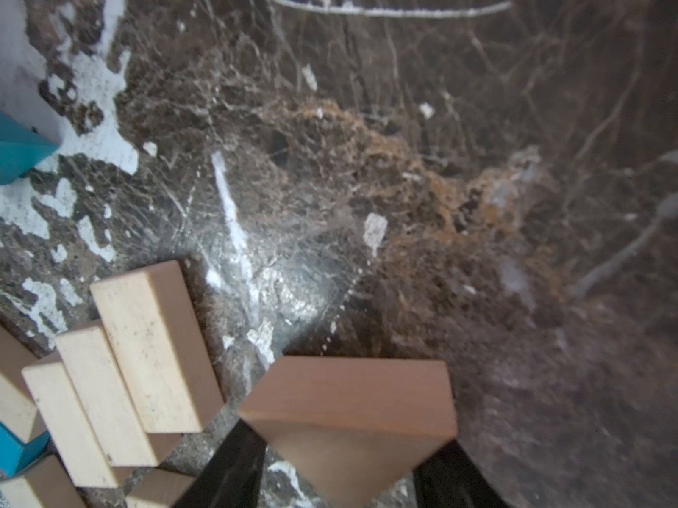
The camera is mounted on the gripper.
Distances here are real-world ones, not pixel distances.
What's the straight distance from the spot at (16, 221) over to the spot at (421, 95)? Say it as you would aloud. Eighteen centimetres
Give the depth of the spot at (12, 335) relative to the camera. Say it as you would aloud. Fourteen centimetres
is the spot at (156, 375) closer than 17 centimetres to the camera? Yes
